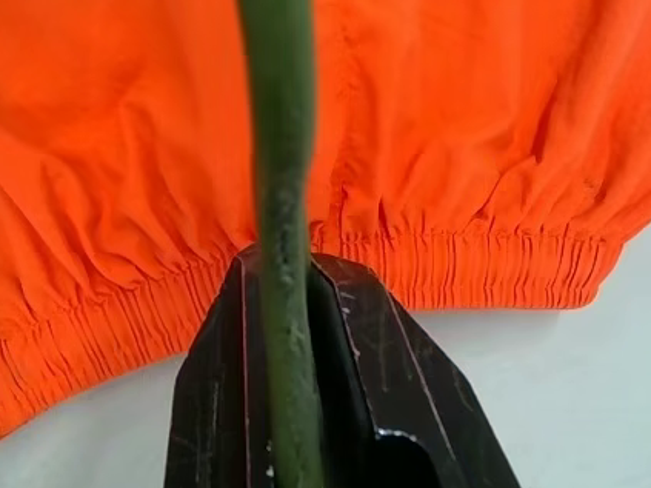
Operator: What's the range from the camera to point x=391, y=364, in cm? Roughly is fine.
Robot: Approximately 7 centimeters
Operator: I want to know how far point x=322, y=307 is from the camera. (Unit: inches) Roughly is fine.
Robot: Approximately 3 inches
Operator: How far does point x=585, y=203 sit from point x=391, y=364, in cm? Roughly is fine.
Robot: Approximately 8 centimeters
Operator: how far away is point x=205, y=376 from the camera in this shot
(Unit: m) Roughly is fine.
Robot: Approximately 0.06 meters
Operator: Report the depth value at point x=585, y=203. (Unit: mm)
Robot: Approximately 131 millimeters
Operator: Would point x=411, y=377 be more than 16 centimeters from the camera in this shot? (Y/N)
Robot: N
